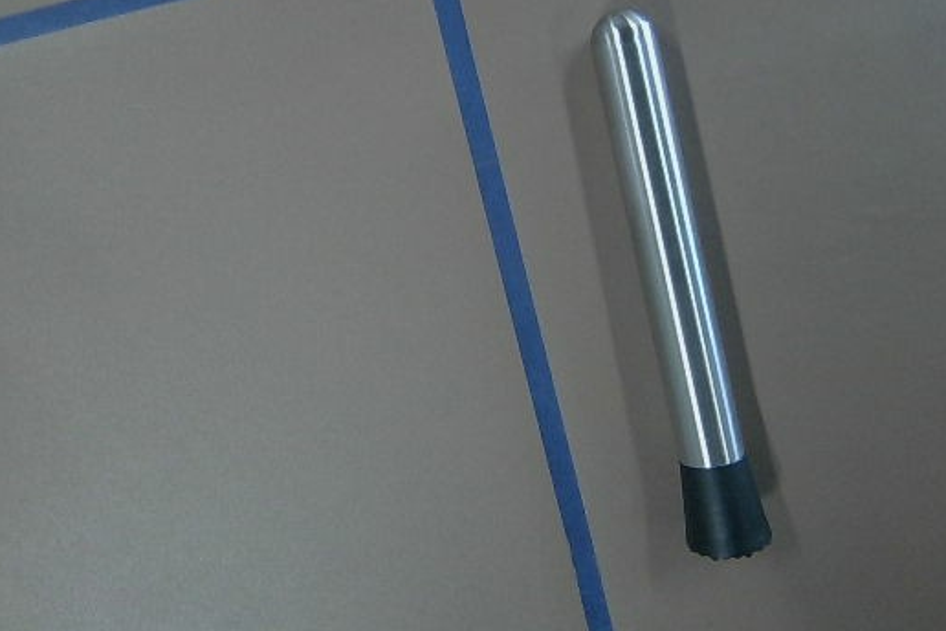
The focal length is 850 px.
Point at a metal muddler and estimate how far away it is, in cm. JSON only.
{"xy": [726, 523], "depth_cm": 32.0}
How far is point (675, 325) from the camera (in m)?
0.321
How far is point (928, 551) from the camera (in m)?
0.347
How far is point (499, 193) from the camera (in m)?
0.332
